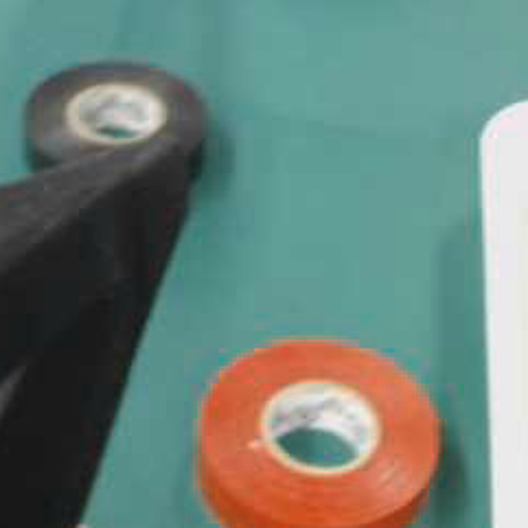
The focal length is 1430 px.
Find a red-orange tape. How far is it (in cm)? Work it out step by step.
Pixel: (301, 513)
Edges: (198, 452), (437, 452)
Span in the image = 437 - 198 = 239 px
Actual span ≈ 7.2 cm
Distance from the camera = focal length · actual span / span in the image = 1430 · 7.2 / 239 = 43.1 cm
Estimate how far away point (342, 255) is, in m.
0.53
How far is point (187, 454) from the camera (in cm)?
44.1
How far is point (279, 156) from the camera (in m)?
0.57
